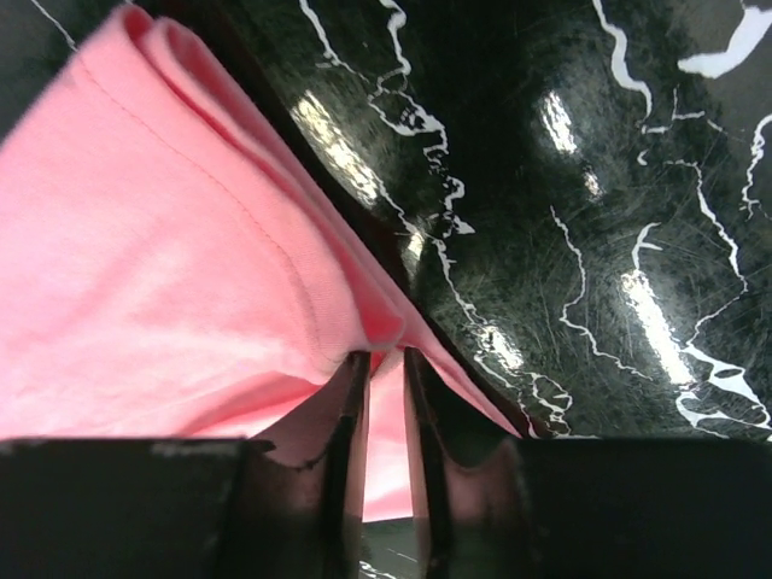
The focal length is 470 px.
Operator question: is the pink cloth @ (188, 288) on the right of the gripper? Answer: no
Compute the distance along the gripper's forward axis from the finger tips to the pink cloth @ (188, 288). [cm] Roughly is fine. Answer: about 2 cm
